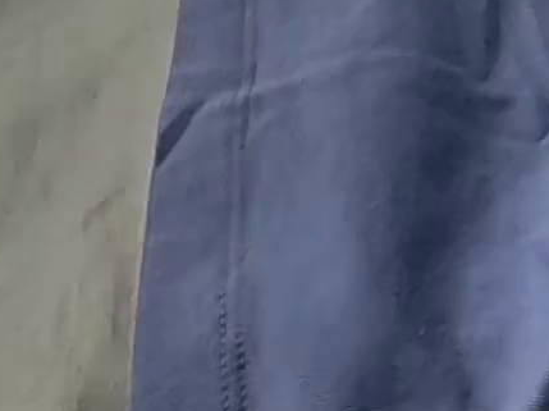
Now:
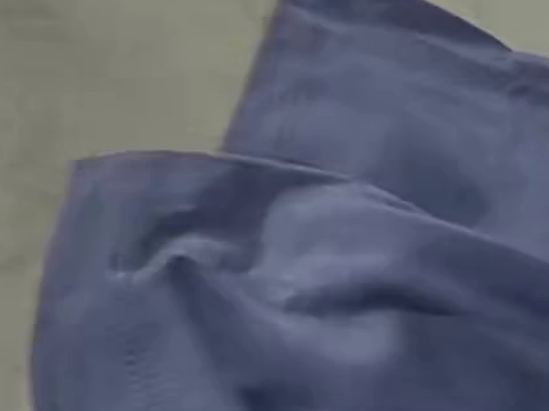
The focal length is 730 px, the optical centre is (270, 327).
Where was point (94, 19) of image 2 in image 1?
out of view
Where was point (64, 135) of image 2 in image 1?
out of view
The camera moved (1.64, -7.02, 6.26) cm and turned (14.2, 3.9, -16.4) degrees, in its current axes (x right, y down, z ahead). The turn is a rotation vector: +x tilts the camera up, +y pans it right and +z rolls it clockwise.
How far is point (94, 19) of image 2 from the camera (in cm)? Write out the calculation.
Match in image 1: out of view, so can't triangulate
Depth by eye: about 22.1 cm
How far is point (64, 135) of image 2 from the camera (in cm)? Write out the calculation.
Match in image 1: out of view, so can't triangulate
Depth by eye: about 17.8 cm
